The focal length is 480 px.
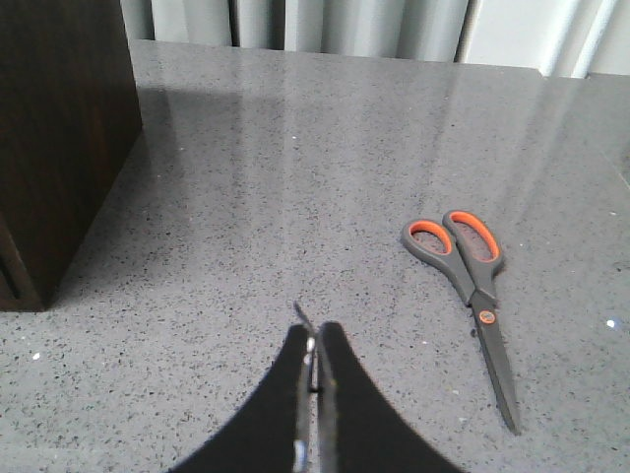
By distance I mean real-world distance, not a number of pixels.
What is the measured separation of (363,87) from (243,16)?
0.205 m

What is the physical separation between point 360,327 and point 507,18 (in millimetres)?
530

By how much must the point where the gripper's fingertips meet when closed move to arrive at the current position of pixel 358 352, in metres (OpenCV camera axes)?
(0.026, 0.052, 0.205)

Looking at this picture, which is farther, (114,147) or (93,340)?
(114,147)

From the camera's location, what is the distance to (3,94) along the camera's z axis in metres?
0.268

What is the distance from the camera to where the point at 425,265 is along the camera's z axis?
388 millimetres

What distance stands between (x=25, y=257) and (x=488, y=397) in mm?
300

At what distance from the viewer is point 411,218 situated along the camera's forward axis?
1.422ft

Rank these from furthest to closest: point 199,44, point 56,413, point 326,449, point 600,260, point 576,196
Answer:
point 199,44, point 576,196, point 600,260, point 56,413, point 326,449

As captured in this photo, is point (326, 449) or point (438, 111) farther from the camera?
point (438, 111)

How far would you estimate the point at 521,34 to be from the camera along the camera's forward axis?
67.4cm

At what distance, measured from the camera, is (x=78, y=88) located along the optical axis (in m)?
0.353

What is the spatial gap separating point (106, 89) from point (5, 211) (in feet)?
0.546

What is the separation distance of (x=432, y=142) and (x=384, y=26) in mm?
245

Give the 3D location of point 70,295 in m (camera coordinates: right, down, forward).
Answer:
(-0.175, 0.048, 0.342)

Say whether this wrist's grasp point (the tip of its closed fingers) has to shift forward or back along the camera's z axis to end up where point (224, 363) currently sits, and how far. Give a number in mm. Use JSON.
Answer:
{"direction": "forward", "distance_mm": 192}

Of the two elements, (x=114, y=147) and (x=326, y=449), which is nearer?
(x=326, y=449)

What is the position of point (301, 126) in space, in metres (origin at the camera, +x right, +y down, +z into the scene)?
(-0.019, -0.113, 0.546)

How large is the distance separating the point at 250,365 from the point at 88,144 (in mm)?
215

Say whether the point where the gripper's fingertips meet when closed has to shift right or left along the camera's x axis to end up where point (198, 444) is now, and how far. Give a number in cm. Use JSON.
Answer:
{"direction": "left", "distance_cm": 6.8}

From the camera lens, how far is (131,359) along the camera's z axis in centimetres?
30.8

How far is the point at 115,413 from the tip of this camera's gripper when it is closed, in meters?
0.215

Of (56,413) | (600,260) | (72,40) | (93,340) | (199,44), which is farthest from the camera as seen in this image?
(199,44)

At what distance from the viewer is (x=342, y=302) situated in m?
0.354

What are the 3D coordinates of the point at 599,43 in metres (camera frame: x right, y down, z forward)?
(0.388, -0.252, 0.671)

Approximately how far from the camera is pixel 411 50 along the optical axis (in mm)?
723

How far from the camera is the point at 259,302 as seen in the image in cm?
34.9
